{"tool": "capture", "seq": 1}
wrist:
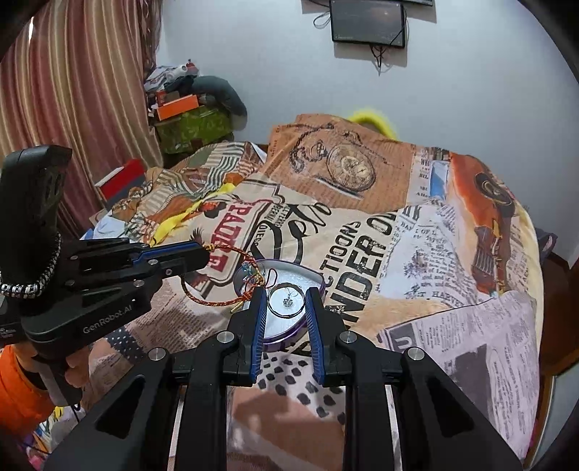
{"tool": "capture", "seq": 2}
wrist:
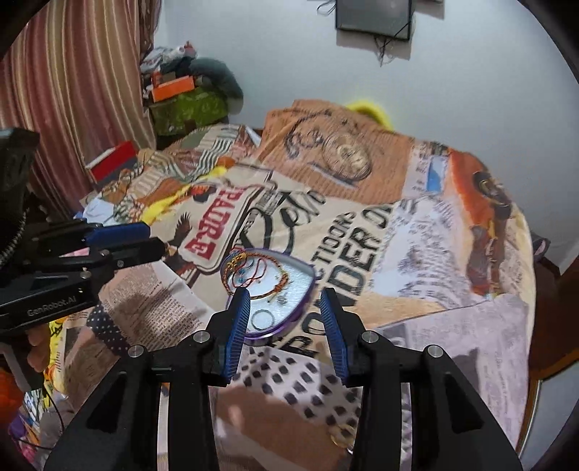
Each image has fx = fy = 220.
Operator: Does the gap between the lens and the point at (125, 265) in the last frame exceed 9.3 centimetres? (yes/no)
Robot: yes
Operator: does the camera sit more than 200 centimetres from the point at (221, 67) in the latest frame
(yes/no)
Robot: no
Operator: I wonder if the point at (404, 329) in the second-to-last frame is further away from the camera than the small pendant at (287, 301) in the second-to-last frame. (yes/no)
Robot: no
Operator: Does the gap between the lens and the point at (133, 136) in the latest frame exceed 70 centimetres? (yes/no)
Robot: yes
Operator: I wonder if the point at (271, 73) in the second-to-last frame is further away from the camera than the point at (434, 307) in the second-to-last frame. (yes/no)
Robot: yes
